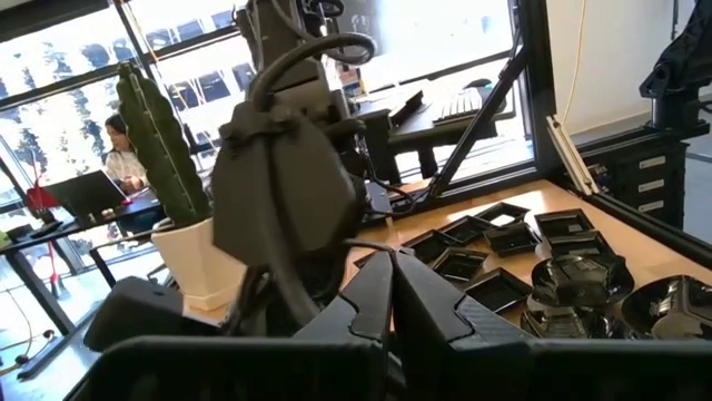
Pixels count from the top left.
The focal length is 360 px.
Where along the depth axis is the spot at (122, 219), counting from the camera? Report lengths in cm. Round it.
192

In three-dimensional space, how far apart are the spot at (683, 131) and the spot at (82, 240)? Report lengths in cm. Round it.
413

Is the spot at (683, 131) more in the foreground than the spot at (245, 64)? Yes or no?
yes

